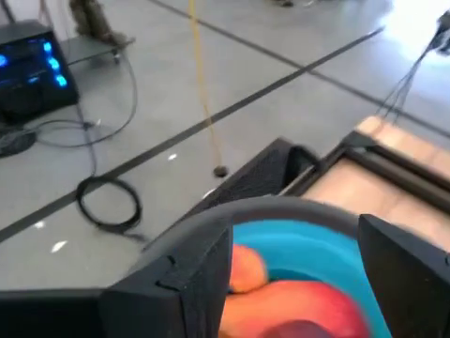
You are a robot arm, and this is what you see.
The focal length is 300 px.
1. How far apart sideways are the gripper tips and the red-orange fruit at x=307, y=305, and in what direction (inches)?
right: 0.6 in
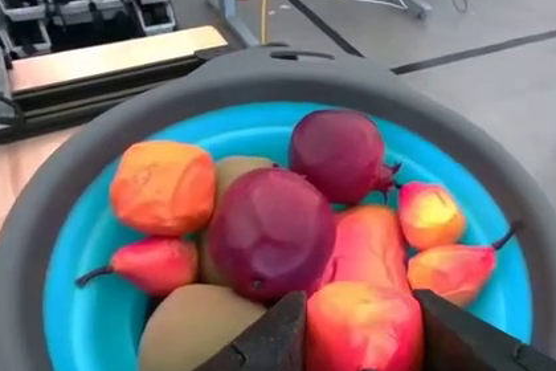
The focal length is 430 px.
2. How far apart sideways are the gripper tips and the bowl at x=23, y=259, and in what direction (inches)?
left: 4.2 in
